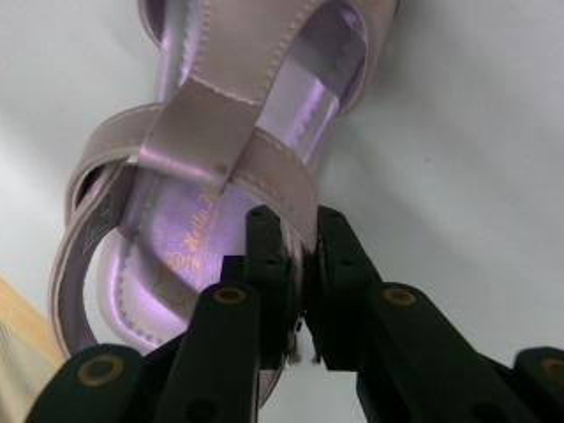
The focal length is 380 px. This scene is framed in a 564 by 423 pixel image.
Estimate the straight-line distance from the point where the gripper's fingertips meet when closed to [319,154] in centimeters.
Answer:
3.2

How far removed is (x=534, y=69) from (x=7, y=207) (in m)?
0.188

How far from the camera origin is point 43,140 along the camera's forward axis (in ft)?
0.431

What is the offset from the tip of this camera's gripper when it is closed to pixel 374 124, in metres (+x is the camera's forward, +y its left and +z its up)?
(0.017, -0.029, 0.035)

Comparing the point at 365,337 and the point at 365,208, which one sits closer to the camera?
the point at 365,337

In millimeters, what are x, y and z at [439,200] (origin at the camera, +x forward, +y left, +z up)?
(133, -53, 4)

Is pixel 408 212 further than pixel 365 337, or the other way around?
pixel 408 212

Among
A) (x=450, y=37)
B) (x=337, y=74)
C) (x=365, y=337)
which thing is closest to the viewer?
(x=365, y=337)

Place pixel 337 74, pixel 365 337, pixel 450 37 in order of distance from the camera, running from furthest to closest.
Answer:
pixel 450 37 → pixel 337 74 → pixel 365 337

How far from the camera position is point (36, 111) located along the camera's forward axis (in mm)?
130

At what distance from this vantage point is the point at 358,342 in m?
0.078

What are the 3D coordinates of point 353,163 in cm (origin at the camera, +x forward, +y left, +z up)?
(13.2, -2.4, 1.6)

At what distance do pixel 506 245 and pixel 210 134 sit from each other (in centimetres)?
11.5

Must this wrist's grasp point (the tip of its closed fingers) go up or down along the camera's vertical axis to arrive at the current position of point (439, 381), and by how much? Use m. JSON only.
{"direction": "down", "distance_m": 0.017}

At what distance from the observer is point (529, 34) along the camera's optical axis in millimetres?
125

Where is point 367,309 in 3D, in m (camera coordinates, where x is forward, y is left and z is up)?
(0.072, -0.016, -0.018)

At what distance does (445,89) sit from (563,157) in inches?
1.78

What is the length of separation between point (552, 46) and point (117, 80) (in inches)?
5.59

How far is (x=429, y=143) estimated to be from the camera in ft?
0.428

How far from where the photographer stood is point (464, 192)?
0.133m

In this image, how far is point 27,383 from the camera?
160 millimetres

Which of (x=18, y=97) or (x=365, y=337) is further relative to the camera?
(x=18, y=97)

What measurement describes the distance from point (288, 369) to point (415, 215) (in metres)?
0.073

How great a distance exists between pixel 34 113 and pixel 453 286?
6.32 inches

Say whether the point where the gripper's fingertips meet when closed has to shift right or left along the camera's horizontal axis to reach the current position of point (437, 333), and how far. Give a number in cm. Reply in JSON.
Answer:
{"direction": "right", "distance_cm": 2.3}

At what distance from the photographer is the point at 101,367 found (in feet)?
0.178

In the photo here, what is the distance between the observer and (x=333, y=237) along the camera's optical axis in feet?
0.293
